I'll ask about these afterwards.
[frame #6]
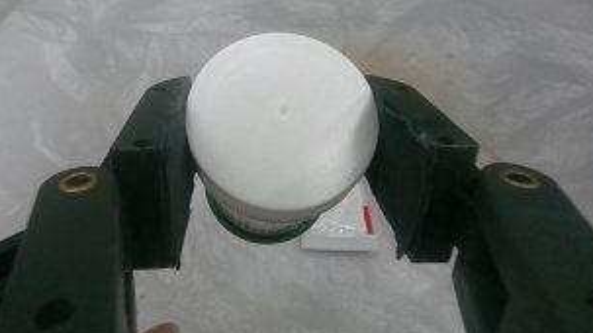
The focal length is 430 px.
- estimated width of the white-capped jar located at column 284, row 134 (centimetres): 3.8
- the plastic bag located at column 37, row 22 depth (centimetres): 29.1
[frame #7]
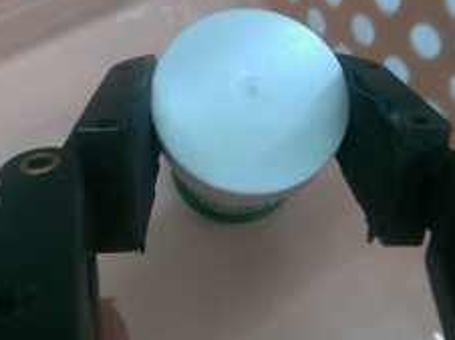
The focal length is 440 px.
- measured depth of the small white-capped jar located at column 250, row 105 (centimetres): 8.0
